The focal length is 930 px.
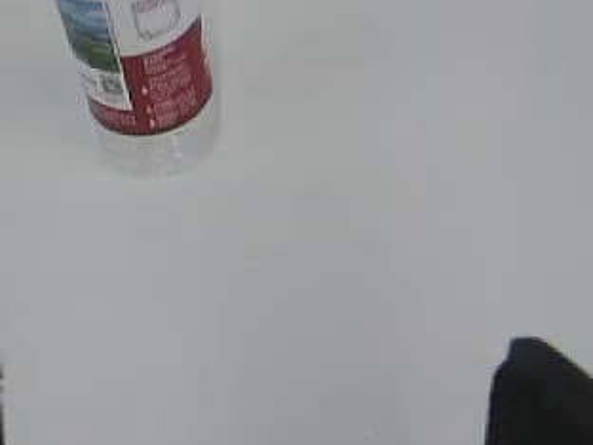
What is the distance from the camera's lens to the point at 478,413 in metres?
0.392

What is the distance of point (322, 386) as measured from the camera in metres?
0.400

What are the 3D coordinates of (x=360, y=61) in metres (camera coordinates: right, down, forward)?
(0.035, -0.090, 0.518)

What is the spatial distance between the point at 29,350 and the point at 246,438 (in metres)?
0.107

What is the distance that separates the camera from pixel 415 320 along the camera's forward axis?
0.419 m

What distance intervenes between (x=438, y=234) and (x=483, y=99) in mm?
93

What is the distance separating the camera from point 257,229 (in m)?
0.451

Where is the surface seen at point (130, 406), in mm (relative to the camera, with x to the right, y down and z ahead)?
(-71, 78, 398)

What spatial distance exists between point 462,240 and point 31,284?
0.204 metres

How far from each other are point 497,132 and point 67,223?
223mm

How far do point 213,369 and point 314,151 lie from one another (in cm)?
13.2

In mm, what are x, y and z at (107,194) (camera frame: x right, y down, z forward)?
(-96, -14, 467)

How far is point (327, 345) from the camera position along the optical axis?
1.354 ft

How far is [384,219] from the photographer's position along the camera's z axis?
0.452m

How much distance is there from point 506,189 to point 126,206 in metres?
0.188

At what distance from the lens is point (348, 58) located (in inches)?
20.44

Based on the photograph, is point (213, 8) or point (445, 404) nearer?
point (445, 404)

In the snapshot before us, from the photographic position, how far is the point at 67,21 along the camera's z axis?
1.307 ft

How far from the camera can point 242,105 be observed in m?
0.501
